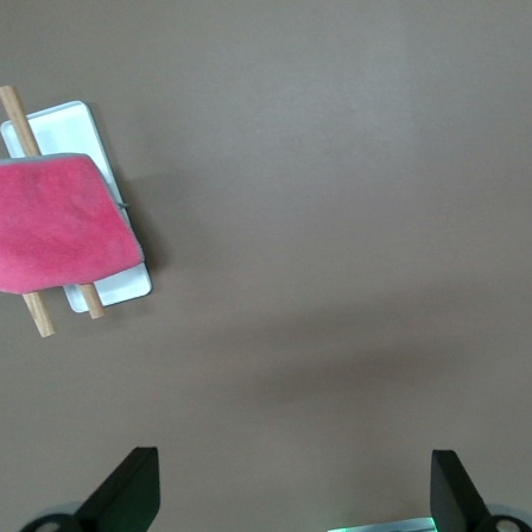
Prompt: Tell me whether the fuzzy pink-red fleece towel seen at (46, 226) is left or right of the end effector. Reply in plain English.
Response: With the gripper as reference, the fuzzy pink-red fleece towel seen at (46, 226) sits to the left.

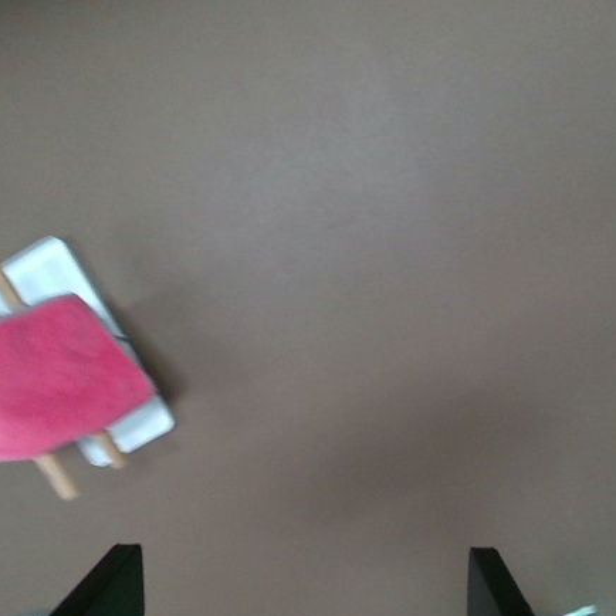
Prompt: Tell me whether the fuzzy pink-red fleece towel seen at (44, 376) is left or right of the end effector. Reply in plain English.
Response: With the gripper as reference, the fuzzy pink-red fleece towel seen at (44, 376) sits to the left.

